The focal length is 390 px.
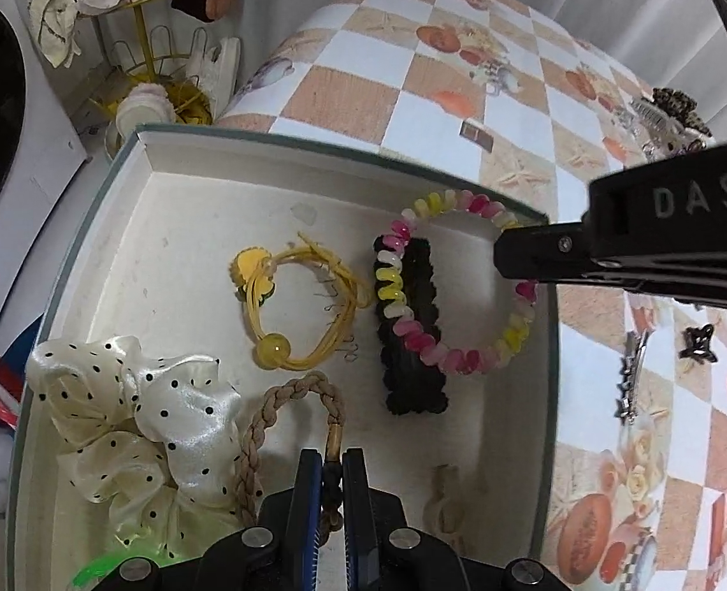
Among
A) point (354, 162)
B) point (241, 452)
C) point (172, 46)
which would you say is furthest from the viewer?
point (172, 46)

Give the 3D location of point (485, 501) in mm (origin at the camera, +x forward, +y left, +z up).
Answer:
(156, -58, -91)

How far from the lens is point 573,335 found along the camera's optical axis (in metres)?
0.21

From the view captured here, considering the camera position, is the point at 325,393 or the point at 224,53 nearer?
the point at 325,393

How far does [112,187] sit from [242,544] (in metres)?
0.16

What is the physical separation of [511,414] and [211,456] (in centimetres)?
13.4

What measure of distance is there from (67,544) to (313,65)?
0.32m

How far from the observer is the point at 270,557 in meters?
0.06

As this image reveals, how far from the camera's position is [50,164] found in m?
0.65

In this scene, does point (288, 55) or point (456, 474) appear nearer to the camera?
point (456, 474)

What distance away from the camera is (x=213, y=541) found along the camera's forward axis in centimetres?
11.6

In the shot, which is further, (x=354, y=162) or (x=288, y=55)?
(x=288, y=55)

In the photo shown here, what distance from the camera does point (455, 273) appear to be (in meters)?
0.20

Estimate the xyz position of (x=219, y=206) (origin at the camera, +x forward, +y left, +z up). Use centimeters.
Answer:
(18.5, 7.1, 4.6)

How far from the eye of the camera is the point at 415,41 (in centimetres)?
29.1

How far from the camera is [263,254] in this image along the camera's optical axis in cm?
17.0

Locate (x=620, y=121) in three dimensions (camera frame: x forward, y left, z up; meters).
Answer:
(0.339, -0.285, 0.205)

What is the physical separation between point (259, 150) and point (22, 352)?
30.74 inches

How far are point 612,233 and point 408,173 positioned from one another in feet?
0.40

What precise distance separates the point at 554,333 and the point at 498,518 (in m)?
0.09

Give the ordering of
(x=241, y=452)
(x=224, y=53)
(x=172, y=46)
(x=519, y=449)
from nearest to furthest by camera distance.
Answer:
(x=241, y=452) < (x=519, y=449) < (x=224, y=53) < (x=172, y=46)

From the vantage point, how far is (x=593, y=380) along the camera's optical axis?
0.20 meters

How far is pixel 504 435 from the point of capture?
169 mm
